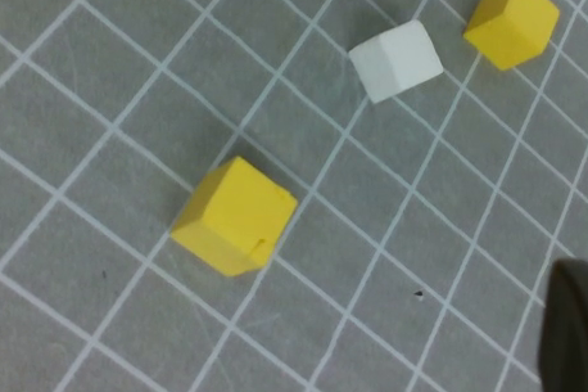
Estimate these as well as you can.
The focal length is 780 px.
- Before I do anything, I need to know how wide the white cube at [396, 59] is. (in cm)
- 4.2 centimeters or so.
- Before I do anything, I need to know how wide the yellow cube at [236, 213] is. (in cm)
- 4.5 centimeters or so.
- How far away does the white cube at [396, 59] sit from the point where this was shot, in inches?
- The white cube at [396, 59] sits about 16.0 inches away.
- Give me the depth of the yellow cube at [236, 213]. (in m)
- 0.328 meters or so.
